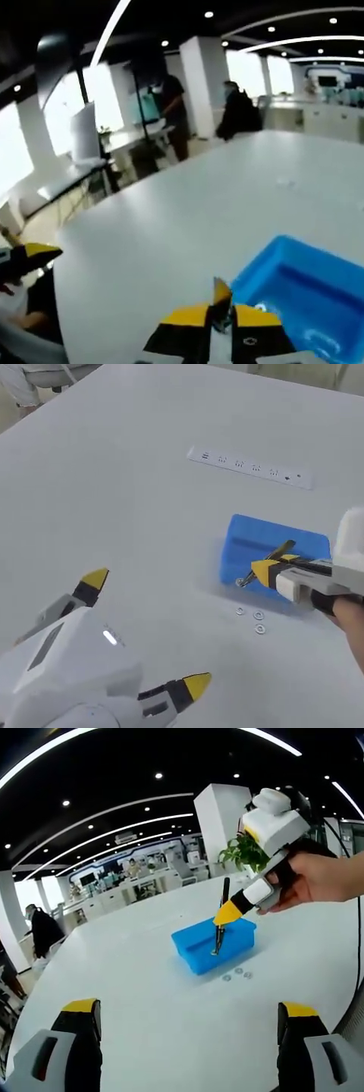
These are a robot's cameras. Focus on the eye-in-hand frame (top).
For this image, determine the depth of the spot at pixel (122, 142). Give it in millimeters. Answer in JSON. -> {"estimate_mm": 2095}
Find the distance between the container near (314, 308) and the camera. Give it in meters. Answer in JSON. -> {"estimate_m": 0.165}
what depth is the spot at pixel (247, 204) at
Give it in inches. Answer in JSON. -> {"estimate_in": 16.6}
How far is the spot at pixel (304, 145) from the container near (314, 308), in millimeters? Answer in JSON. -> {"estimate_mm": 714}
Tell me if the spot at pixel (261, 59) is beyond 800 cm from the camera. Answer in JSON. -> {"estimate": false}
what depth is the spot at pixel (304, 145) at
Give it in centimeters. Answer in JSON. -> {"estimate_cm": 70.2}
